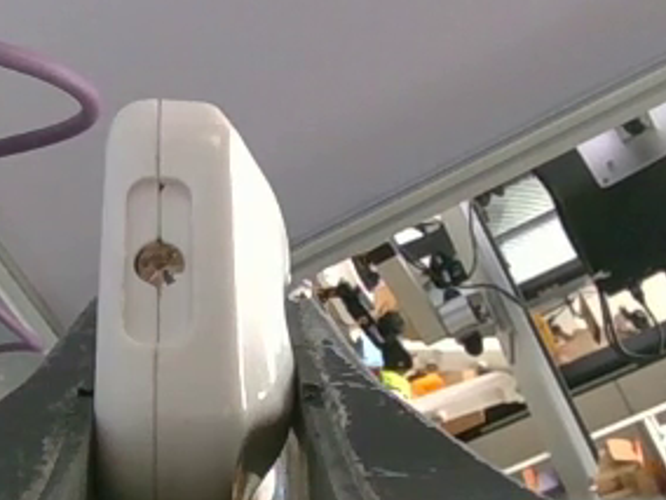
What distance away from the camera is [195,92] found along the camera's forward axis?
2.848ft

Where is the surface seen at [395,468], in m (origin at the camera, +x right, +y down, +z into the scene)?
(0.005, 0.017, 0.084)

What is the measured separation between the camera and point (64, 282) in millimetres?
962

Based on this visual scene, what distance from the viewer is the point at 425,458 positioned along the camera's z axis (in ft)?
0.282

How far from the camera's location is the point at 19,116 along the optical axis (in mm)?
875

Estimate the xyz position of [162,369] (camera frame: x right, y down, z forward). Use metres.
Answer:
(-0.017, 0.011, 0.097)

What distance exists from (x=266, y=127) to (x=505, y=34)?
219 millimetres

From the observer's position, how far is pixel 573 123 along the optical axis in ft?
2.918

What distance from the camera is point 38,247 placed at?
0.942 meters

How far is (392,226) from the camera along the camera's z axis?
3.025 ft

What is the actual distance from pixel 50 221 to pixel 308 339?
854mm

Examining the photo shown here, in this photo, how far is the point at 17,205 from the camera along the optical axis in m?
0.919

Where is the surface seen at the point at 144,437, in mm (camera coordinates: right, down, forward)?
(-18, 18, 96)

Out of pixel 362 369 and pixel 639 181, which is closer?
pixel 362 369

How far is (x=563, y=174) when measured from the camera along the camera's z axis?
1.033 meters

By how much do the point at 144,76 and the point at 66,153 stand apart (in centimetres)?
11.0

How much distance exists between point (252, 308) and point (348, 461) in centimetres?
2.3

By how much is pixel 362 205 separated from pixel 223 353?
0.834m
